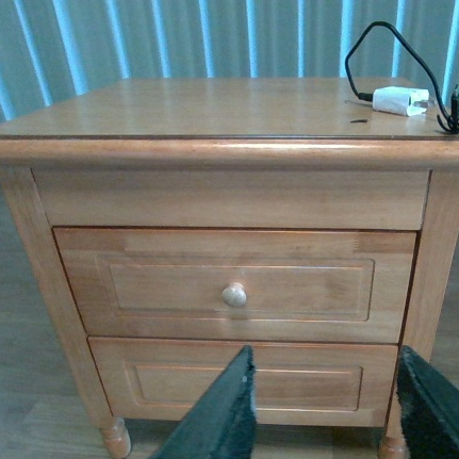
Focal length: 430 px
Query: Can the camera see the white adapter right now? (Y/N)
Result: Y
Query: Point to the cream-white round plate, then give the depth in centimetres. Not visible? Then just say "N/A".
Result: N/A
